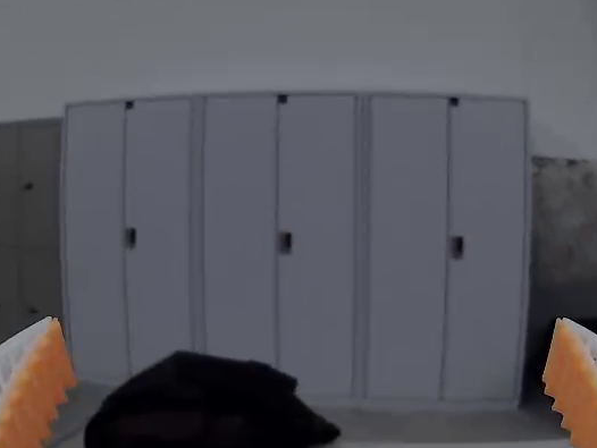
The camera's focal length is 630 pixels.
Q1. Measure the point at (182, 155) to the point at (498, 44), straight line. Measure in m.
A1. About 2.09 m.

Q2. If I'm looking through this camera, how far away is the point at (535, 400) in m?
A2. Close to 3.61 m.

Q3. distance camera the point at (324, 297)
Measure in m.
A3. Roughly 3.60 m.

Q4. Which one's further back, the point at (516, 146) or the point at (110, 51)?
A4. The point at (110, 51) sits farther back.

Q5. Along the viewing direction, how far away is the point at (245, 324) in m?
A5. 3.69 m, roughly.

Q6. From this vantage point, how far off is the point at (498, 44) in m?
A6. 3.62 m.

